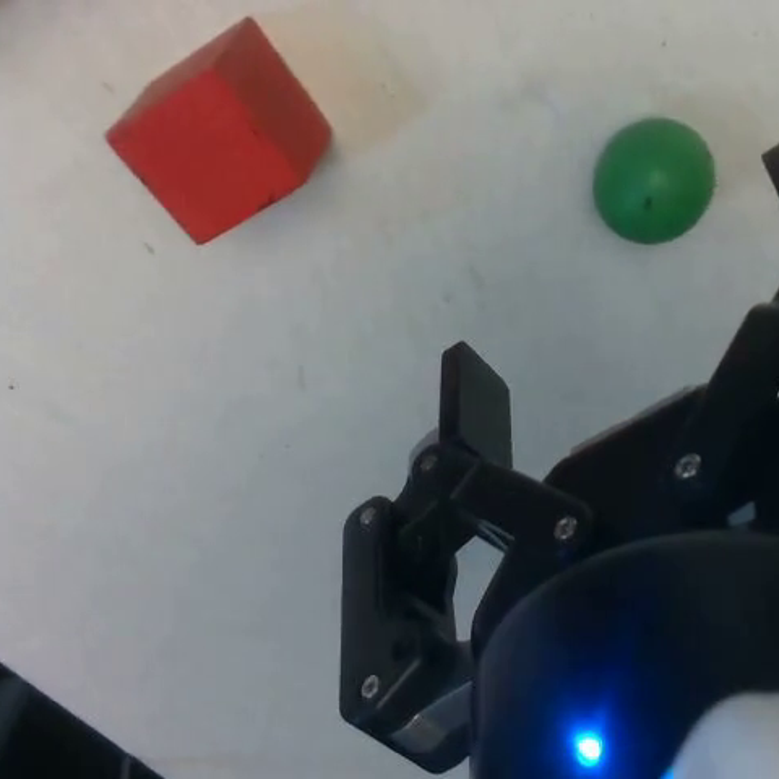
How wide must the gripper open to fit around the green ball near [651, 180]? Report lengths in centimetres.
4.3
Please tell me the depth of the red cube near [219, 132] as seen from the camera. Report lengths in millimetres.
328
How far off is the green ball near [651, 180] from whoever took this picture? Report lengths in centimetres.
34.1
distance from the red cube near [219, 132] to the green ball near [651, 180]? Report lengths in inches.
5.7
